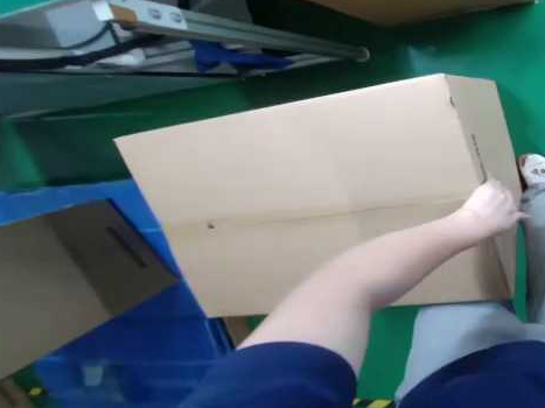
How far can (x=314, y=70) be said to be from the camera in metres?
1.217

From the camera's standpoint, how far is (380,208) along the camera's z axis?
58.9 cm

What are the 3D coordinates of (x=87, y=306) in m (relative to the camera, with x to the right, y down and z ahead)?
(-0.496, 0.394, 1.654)

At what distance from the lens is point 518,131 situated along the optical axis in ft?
2.974

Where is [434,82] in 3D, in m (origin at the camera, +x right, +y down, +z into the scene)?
(0.185, -0.204, 0.435)

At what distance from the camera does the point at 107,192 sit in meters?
1.916

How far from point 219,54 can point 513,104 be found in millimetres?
743

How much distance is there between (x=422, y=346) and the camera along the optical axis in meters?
0.605

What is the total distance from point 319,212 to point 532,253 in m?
0.417

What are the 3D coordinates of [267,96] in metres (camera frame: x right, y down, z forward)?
(-0.036, -0.501, 1.436)

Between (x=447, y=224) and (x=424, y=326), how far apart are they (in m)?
0.360

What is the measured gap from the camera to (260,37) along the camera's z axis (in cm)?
73.1

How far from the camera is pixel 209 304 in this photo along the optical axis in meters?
0.900

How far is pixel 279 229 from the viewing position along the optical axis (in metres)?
0.716

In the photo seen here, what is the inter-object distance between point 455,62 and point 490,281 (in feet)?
2.711

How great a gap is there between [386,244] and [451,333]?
1.143 ft

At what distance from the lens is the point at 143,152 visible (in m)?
0.789
